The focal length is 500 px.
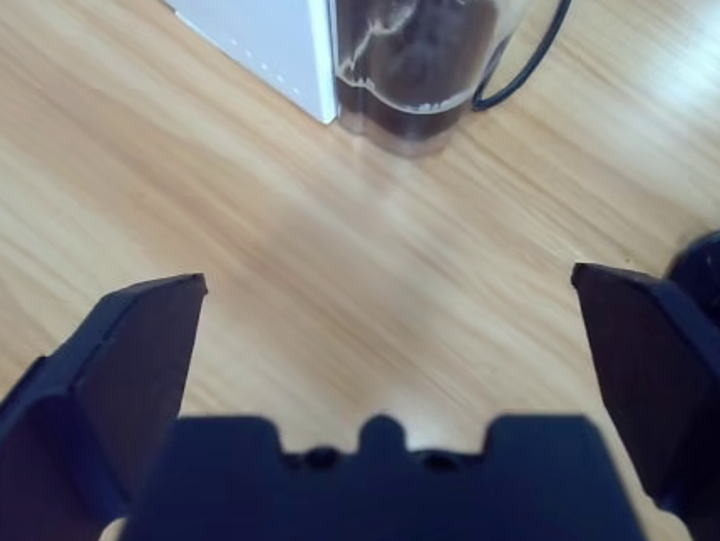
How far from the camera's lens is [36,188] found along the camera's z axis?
1.021 feet

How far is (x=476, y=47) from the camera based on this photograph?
0.737 feet

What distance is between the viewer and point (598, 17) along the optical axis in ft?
1.121

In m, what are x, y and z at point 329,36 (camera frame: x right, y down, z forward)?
(-0.014, -0.111, 0.243)

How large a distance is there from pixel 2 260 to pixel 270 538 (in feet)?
1.078

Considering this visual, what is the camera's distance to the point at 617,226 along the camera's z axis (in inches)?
12.28

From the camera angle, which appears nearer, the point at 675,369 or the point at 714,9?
the point at 675,369

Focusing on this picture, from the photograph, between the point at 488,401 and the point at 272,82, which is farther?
the point at 272,82

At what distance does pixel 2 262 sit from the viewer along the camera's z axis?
0.989 feet

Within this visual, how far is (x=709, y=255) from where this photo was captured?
0.300m

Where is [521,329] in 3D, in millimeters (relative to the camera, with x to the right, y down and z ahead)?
(99, 36, 298)

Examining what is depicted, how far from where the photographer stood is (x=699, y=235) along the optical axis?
0.312 meters

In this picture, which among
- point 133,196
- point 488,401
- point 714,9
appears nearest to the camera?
point 488,401

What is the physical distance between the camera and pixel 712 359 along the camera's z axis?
75 millimetres

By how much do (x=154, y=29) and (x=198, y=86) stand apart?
0.162 ft

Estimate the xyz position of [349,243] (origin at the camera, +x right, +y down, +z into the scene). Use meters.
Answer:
(-0.007, -0.016, 0.308)

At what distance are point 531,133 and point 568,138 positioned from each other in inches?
0.96

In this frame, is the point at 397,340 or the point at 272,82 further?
the point at 272,82

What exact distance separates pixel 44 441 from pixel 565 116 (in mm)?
336

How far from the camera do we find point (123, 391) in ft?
0.278

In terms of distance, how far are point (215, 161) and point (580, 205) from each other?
23.1 centimetres

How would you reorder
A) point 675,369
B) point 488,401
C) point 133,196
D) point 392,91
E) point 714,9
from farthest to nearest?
point 714,9, point 133,196, point 488,401, point 392,91, point 675,369

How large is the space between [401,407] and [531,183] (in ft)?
0.537
